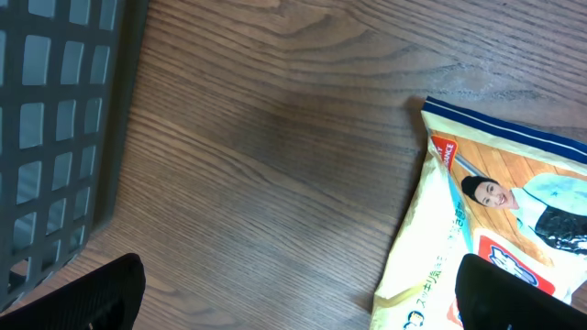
| larger camera distance the spot at (x=329, y=254) or the spot at (x=443, y=192) | The spot at (x=329, y=254). |
| estimated depth of the packet at (x=500, y=220) | 21.1 cm. |
| the spot at (x=114, y=160)/the spot at (x=385, y=35) farther from lens | The spot at (x=114, y=160). |
| the spot at (x=497, y=155) camera range | 20.1 cm. |
| viewer distance to the spot at (x=557, y=282) | 20.6 cm. |
